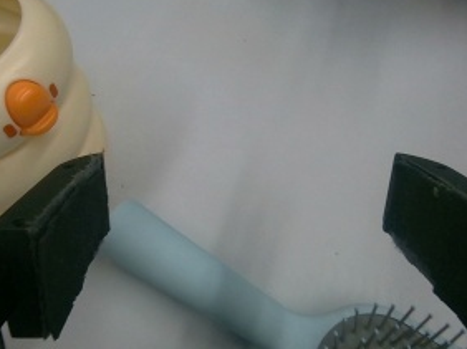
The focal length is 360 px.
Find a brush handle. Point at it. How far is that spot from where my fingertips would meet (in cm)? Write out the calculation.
Where the fingertips would meet: at (245, 174), depth ≈ 11.4 cm
Brush handle: at (149, 250), depth ≈ 16.9 cm
Ahead = object depth − fingertip depth = 16.9 − 11.4 = 5.5 cm
Right of the fingertips ≈ -4.0 cm
Down from the fingertips ≈ 4.0 cm
Total distance = √(ahead² + right² + down²) = √(5.5² + (-4.0)² + 4.0²) = 7.9 cm
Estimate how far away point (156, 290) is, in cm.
18.2
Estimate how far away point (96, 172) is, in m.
0.092
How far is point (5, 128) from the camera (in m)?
0.132
